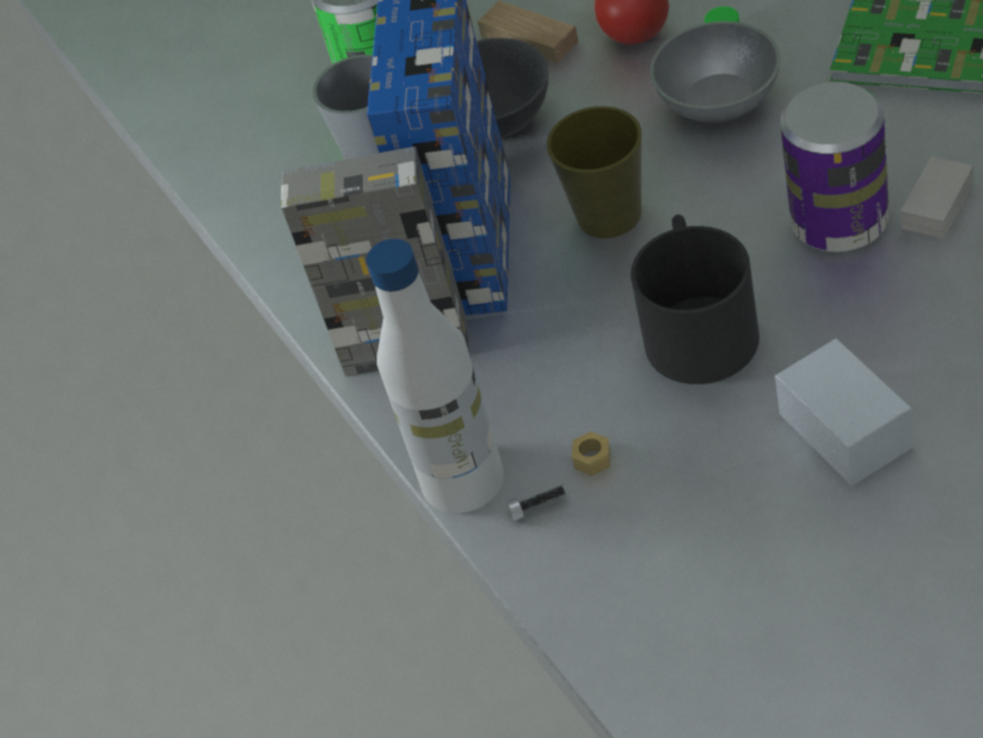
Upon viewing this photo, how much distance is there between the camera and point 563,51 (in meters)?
1.672

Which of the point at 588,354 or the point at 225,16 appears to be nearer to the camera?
the point at 588,354

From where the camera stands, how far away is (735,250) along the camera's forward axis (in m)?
1.398

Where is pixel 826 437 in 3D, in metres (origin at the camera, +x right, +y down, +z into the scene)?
(0.226, 0.046, 1.324)

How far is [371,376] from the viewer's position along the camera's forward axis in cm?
147.8

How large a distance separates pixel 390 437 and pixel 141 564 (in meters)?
1.076

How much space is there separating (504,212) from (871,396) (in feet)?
1.163

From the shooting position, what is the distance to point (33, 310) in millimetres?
2767

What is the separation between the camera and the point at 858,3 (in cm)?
163.1

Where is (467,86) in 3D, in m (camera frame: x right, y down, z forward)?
(-0.018, -0.204, 1.414)

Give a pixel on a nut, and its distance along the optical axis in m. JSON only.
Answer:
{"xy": [587, 446], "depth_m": 1.387}

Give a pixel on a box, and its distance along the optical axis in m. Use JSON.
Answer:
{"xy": [845, 411], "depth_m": 1.316}

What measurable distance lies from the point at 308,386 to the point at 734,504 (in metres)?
1.302

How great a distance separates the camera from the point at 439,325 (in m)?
1.267

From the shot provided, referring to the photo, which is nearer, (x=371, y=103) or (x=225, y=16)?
(x=371, y=103)

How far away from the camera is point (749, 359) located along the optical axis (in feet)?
4.644

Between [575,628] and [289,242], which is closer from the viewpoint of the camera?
[575,628]

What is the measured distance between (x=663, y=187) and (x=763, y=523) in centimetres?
33.9

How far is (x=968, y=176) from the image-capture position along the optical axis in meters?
1.471
